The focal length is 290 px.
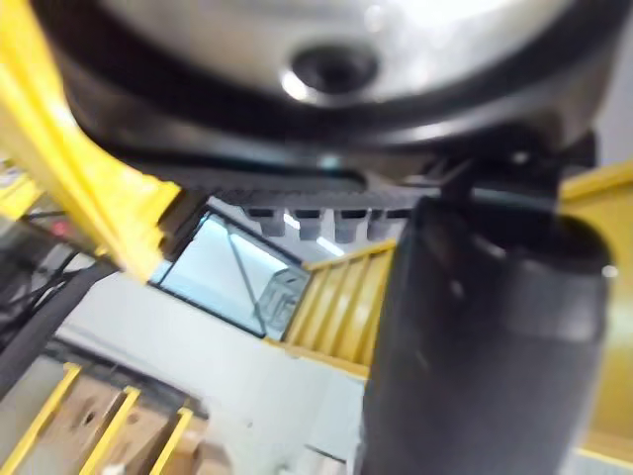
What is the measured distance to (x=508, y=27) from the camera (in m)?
0.04

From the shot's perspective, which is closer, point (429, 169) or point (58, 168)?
point (429, 169)

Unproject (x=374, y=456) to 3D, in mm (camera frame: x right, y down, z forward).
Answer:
(11, 48, 70)

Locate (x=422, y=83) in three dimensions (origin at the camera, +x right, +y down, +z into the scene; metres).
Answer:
(0.015, -0.028, 0.049)

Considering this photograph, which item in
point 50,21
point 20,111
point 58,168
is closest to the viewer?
point 50,21

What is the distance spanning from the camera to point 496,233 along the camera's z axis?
49 mm

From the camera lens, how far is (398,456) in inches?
2.50

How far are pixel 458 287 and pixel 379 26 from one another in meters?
0.04

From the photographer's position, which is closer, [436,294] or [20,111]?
[436,294]

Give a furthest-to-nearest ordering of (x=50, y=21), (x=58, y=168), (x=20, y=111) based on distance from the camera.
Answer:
(x=58, y=168) → (x=20, y=111) → (x=50, y=21)

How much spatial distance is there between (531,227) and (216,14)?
5.8 cm

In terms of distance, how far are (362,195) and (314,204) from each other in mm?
16

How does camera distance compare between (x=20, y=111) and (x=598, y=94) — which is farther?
(x=20, y=111)

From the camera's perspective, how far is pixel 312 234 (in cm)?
11.2

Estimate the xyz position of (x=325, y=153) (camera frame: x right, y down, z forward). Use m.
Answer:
(-0.001, -0.020, 0.058)

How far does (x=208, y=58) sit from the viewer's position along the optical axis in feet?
0.15

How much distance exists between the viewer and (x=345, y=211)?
4.05 inches

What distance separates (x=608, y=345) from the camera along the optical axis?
25.3cm

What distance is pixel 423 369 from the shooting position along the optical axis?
57 mm

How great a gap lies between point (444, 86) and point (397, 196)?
0.110ft

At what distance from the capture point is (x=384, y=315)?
68mm

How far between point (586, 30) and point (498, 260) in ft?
0.12

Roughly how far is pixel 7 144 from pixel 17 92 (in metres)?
0.09
